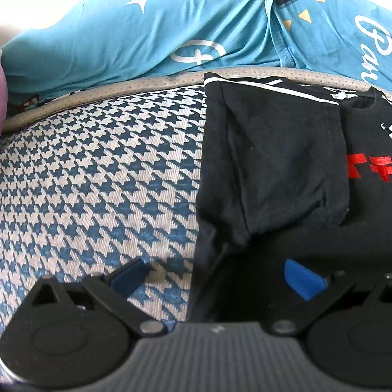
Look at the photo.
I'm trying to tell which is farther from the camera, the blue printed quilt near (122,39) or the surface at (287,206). blue printed quilt near (122,39)
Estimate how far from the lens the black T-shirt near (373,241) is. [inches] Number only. 5.2
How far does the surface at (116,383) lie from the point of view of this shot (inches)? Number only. 1.4
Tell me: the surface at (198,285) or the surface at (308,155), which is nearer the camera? surface at (198,285)
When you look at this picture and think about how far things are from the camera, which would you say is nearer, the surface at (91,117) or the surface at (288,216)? surface at (288,216)
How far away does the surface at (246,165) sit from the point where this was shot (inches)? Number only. 6.8
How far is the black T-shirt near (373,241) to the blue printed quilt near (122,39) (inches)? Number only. 15.4
